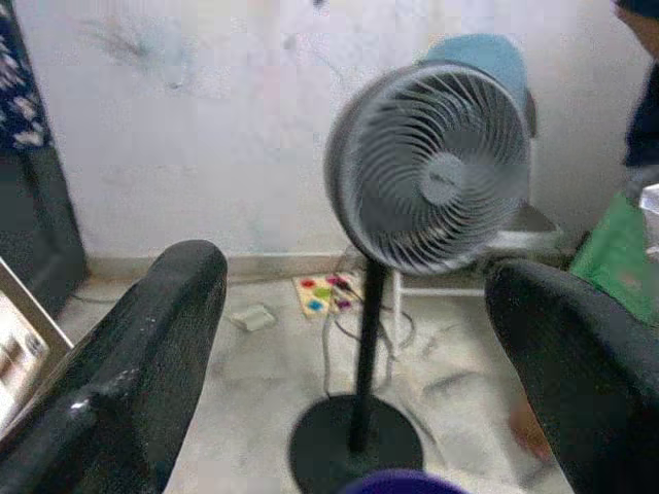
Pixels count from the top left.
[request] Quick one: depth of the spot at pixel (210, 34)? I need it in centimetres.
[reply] 108.4
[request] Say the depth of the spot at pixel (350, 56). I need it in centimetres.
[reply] 115.4
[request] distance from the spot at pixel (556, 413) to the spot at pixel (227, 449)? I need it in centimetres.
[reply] 95.7
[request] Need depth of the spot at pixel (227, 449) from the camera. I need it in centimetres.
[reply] 90.0
